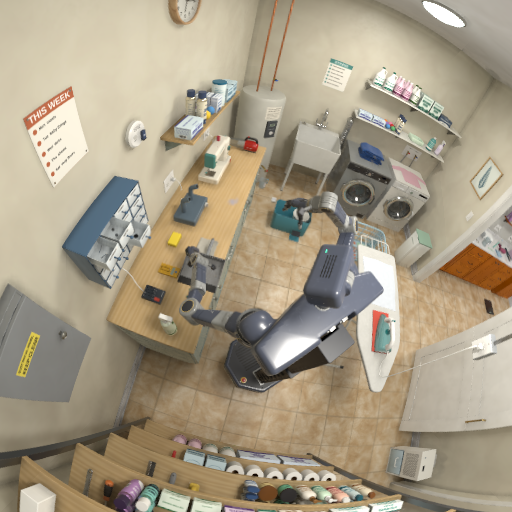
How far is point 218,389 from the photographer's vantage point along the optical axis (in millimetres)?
1859

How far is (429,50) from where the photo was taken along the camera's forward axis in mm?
1518

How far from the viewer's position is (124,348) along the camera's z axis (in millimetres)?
1515

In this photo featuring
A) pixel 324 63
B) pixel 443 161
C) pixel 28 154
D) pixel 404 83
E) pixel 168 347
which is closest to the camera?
pixel 28 154

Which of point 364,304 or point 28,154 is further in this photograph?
point 364,304

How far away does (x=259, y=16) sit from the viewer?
1.77 metres

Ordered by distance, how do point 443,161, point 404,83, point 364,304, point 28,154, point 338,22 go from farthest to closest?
point 443,161
point 404,83
point 338,22
point 364,304
point 28,154

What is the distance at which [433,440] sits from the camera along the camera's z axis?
1.45 m

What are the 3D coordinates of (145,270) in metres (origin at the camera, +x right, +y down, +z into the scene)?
(-0.689, 0.090, 1.399)

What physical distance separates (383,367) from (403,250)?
2.08 metres

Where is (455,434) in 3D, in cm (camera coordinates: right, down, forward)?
(185.5, 166.0, 124.4)

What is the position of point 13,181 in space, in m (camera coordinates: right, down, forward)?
(-0.691, -0.212, 0.415)

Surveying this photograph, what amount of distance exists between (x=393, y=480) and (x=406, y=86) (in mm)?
4387

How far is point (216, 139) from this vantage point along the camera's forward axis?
5.894ft

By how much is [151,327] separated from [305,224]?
2.01 m

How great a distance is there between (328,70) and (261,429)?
381.9cm

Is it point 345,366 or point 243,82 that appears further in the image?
point 243,82

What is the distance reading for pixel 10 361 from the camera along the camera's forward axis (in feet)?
1.29

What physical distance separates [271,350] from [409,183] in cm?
303.2

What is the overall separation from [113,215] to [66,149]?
33.2 centimetres

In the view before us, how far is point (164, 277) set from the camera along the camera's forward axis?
4.591ft

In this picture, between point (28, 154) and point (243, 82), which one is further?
point (243, 82)

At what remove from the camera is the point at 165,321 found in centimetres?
106.8
